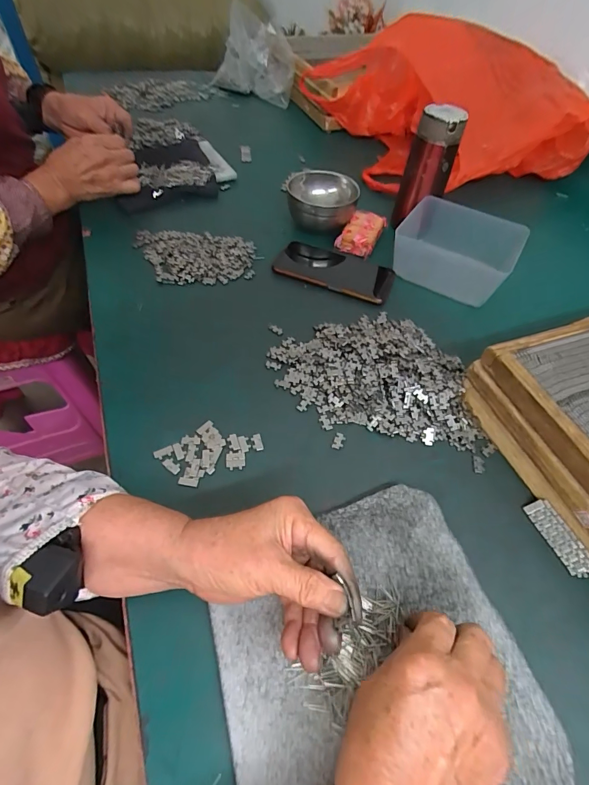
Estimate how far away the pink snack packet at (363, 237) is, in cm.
59.8
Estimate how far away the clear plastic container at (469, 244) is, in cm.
54.1
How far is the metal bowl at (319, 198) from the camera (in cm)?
60.3
